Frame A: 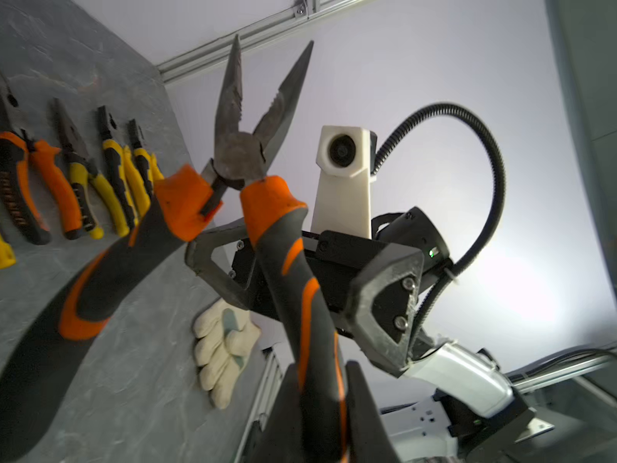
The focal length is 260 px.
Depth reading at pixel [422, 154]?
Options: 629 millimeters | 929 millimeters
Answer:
629 millimeters
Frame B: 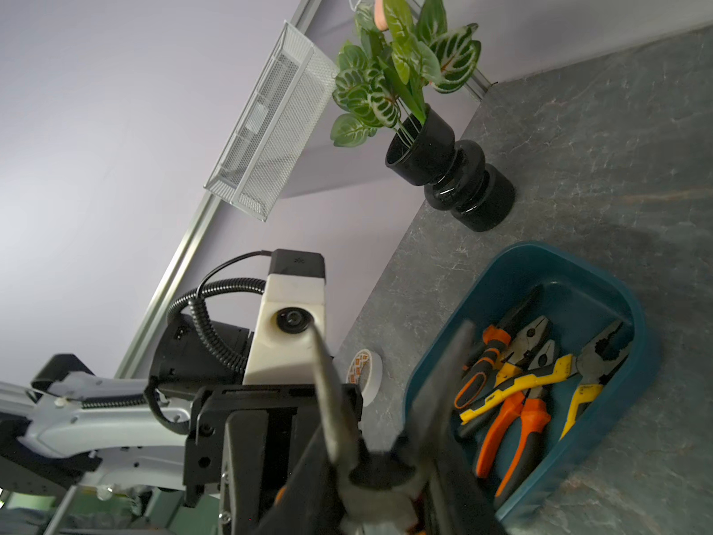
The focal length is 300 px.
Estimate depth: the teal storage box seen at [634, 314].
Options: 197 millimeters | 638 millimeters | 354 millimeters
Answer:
197 millimeters
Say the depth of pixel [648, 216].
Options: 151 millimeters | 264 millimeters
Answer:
264 millimeters
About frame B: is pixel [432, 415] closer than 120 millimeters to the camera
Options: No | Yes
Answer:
Yes
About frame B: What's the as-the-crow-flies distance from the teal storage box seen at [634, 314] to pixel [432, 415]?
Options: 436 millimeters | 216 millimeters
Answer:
216 millimeters
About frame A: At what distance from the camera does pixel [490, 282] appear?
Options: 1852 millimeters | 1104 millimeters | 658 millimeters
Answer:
658 millimeters
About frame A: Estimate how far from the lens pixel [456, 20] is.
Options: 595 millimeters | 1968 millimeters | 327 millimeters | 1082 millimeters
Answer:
595 millimeters
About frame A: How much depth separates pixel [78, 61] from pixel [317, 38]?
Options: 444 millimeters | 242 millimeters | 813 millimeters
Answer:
242 millimeters
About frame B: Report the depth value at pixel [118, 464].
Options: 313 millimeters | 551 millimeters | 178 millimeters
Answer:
313 millimeters
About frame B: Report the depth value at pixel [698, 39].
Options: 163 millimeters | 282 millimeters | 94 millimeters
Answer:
282 millimeters
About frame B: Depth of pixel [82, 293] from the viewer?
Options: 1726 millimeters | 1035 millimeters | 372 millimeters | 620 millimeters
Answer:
620 millimeters
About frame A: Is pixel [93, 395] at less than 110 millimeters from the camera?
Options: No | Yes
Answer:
No
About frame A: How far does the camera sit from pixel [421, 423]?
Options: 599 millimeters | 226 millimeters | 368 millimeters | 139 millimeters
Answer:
368 millimeters
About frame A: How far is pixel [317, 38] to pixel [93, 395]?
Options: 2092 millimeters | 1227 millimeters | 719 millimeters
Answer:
719 millimeters
